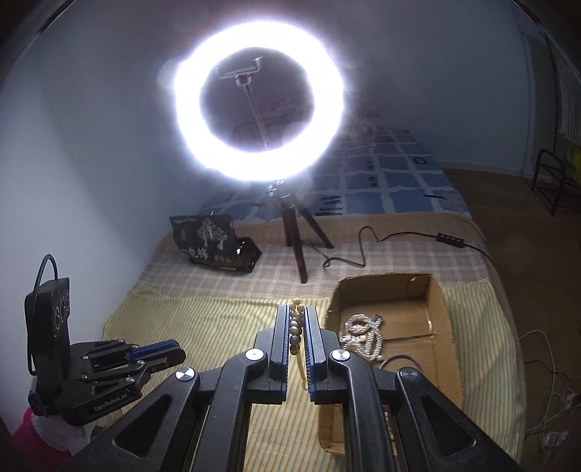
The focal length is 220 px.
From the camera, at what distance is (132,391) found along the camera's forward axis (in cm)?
11.6

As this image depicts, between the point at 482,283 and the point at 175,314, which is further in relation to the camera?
the point at 175,314

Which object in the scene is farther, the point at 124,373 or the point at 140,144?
the point at 140,144

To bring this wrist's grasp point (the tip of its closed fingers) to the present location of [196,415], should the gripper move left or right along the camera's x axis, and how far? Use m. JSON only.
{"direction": "left", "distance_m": 0.032}

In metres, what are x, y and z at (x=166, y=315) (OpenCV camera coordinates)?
(-0.306, 0.154, 0.466)

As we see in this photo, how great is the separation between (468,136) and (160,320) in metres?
2.01

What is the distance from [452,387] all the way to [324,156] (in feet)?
3.38

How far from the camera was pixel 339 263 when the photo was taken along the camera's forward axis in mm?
469

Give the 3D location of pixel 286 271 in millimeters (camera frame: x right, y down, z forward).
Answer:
(-12, 42, 489)

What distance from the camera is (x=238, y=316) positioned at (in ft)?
1.39

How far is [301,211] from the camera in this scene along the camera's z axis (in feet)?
1.44

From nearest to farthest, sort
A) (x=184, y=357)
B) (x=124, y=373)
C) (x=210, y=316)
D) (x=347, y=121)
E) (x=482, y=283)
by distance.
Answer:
(x=124, y=373)
(x=184, y=357)
(x=482, y=283)
(x=210, y=316)
(x=347, y=121)

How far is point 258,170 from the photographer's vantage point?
14.20 inches

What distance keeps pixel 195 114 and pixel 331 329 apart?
40.2 centimetres

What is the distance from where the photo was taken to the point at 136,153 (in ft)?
1.87

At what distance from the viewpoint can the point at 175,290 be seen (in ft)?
1.73

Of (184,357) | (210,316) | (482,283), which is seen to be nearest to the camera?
(184,357)

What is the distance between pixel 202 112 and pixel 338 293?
14.81 inches

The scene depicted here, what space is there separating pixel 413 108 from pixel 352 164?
2.820 ft

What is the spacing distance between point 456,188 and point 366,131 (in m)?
0.76

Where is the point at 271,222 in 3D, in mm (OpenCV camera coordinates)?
(-59, -89, 648)

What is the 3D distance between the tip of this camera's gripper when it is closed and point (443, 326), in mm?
261

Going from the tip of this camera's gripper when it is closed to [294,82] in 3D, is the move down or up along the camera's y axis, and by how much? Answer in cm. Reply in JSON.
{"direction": "up", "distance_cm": 27.0}

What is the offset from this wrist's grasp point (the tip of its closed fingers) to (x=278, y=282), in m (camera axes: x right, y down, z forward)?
(-0.030, 0.027, 0.342)

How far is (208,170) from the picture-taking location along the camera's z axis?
3.138 ft

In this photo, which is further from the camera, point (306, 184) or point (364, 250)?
point (306, 184)

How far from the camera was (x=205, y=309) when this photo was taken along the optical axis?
17.97 inches
